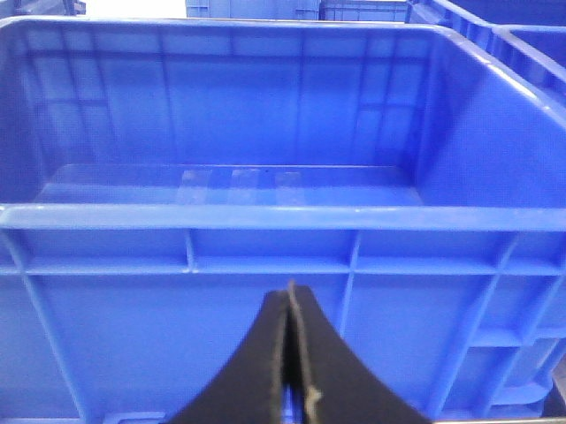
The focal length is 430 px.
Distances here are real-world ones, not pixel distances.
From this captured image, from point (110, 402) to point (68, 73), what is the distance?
319 millimetres

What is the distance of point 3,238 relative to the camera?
0.528 ft

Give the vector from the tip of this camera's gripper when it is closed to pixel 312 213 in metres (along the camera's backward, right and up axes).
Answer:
(-0.050, 0.009, 0.028)

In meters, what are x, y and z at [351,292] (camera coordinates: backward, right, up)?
(-0.192, 0.029, -0.040)

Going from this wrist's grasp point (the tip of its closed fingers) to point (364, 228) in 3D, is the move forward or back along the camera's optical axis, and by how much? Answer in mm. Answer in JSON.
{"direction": "forward", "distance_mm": 47}

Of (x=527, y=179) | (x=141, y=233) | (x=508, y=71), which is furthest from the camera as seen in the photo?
(x=508, y=71)

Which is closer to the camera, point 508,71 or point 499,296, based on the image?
point 499,296

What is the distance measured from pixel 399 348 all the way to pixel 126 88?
14.00 inches

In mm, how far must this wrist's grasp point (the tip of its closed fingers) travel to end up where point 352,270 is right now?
68

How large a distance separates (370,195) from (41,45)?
345 mm

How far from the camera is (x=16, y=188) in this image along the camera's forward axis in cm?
39.4

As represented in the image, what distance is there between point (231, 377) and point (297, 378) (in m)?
0.020

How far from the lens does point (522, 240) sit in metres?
0.177

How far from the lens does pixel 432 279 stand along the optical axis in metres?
0.189

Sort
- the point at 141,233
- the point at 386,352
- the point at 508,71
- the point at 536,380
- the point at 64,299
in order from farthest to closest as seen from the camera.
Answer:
the point at 508,71, the point at 536,380, the point at 386,352, the point at 64,299, the point at 141,233

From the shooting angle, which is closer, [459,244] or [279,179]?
[459,244]

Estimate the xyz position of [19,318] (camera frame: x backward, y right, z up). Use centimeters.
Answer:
(-19.1, -11.7, -5.1)

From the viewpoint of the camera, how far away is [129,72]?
0.422 meters

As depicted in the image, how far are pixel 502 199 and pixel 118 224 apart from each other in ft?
0.822

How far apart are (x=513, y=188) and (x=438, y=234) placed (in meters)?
0.143

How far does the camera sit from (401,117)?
1.489 ft

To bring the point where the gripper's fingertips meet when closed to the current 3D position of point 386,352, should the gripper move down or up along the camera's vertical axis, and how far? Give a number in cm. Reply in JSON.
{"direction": "down", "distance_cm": 4.3}

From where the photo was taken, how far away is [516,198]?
28.1 centimetres

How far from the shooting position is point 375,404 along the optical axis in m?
0.066

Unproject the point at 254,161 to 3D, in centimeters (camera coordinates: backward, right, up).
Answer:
(-47.9, -3.6, 4.6)

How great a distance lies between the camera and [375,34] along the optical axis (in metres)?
0.409

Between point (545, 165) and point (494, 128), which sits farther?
point (494, 128)
